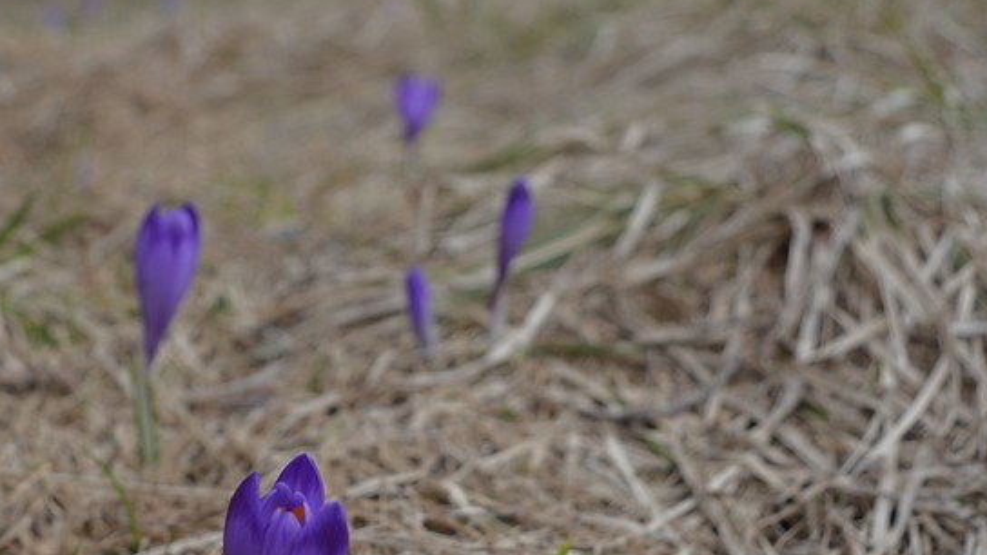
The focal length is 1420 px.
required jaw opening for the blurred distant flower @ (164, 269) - 0.021 m
